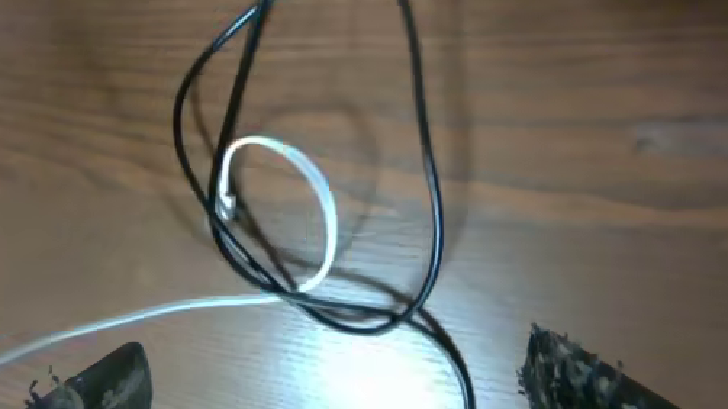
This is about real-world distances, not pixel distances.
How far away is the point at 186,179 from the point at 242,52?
81mm

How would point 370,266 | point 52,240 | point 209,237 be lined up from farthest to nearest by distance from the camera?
point 52,240 > point 209,237 > point 370,266

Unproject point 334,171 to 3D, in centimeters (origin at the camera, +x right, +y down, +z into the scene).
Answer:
(-1.6, -1.7, 25.2)

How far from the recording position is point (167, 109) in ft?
0.894

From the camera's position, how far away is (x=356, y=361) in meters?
0.264

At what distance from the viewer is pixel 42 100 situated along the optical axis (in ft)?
0.968

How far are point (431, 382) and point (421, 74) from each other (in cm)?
16.0

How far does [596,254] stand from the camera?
8.89 inches

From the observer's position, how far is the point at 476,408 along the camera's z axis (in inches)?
9.83

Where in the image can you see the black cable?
[425,148]

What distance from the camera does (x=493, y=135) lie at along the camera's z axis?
0.755 feet

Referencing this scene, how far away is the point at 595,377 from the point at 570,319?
168mm

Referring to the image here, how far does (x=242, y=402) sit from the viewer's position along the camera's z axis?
0.941 feet

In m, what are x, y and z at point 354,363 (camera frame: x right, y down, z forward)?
(-0.006, 0.090, 0.264)

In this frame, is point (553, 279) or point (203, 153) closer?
point (553, 279)

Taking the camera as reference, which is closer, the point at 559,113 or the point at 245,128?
the point at 559,113

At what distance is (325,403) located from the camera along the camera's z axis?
0.272 m

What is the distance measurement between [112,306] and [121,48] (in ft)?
0.551
